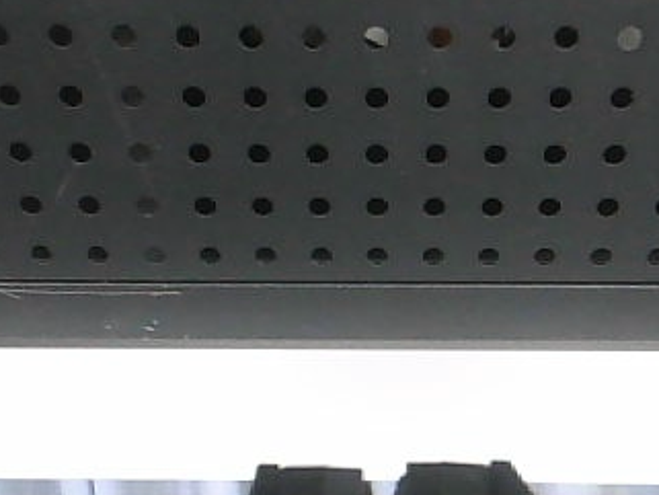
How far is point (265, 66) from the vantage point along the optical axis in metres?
0.267

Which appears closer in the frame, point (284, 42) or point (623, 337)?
point (284, 42)

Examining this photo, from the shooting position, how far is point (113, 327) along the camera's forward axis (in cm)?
30.7

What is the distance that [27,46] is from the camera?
10.58 inches

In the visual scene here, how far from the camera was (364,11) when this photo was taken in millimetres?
259

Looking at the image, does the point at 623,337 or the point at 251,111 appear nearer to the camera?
the point at 251,111

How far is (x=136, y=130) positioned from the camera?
0.278 m

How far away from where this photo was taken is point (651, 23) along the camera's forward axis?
0.836ft

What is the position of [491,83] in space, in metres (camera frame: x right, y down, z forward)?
(0.043, -0.043, 0.265)

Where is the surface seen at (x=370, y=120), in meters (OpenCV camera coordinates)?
(0.011, -0.034, 0.273)

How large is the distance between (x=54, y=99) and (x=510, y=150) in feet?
0.400

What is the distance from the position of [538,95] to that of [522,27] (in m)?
0.019

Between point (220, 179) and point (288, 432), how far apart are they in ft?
0.250

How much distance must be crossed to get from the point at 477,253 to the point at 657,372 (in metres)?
0.065

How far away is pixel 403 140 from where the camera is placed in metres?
0.275

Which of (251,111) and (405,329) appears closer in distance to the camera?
(251,111)

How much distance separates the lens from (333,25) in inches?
10.28

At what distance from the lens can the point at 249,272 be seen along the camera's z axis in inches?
11.68

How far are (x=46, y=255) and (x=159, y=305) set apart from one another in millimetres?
35

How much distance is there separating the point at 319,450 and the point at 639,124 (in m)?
0.129

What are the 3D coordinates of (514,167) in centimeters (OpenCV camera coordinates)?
(5.1, -2.2, 27.6)
